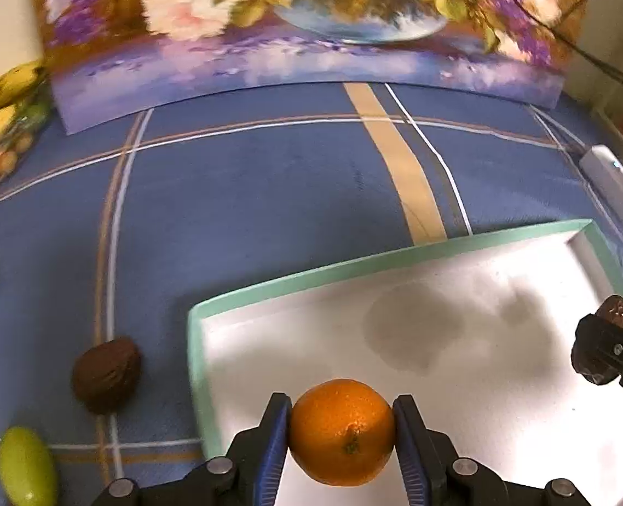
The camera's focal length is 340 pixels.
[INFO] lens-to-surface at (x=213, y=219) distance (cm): 20.5
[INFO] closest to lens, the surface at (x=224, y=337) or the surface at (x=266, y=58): surface at (x=224, y=337)
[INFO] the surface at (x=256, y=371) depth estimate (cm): 15.8
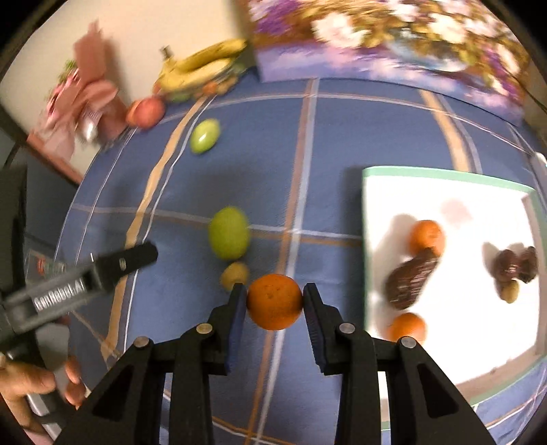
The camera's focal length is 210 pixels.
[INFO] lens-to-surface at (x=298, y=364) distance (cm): 15.3
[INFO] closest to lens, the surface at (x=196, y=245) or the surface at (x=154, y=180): surface at (x=196, y=245)
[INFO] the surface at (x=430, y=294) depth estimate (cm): 14.1
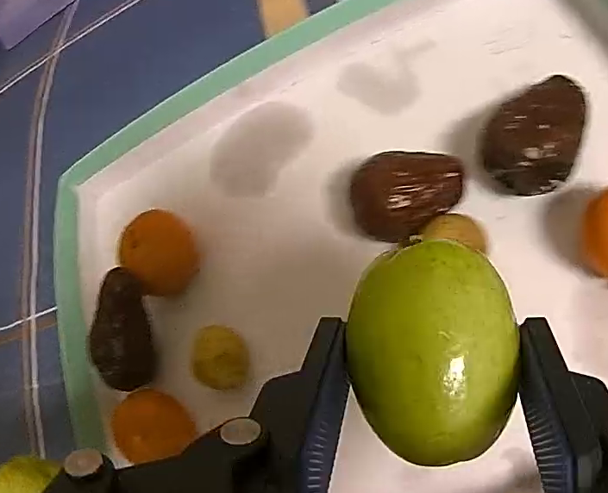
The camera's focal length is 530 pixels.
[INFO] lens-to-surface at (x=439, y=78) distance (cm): 22.2
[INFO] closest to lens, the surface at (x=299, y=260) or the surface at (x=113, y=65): surface at (x=299, y=260)
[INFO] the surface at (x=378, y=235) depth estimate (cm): 19.4
